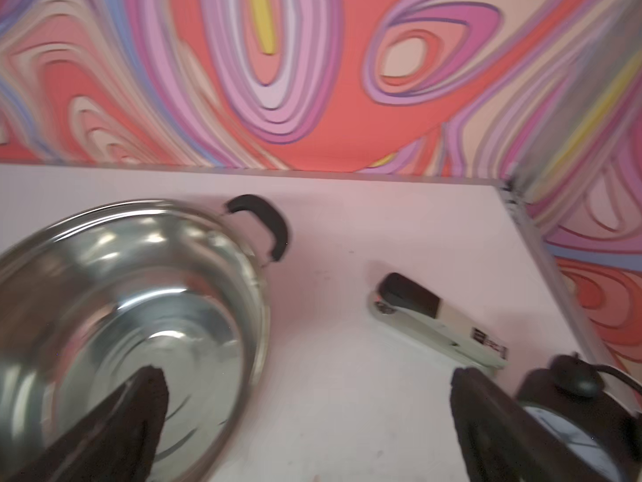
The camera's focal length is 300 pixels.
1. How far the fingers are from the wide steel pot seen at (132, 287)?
roughly 0.316 m
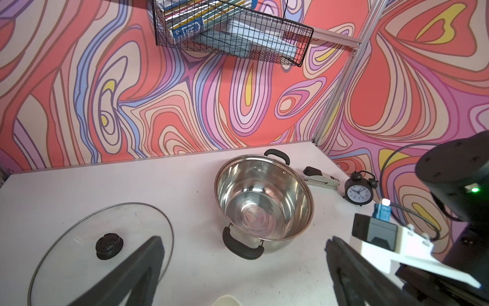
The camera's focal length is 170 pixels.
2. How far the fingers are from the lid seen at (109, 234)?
roughly 0.413 m
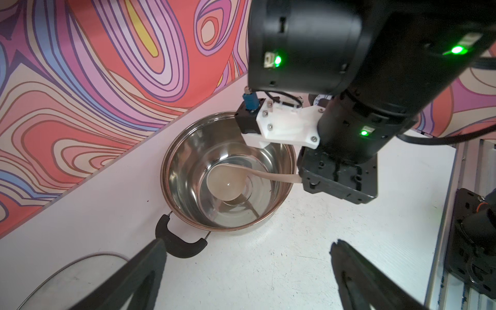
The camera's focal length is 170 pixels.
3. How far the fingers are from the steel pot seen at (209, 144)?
roughly 0.349 m
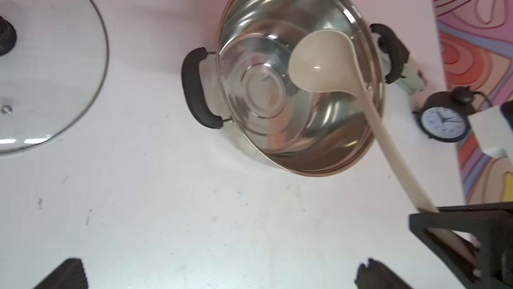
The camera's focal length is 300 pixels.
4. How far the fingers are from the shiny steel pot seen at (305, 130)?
roughly 0.429 m
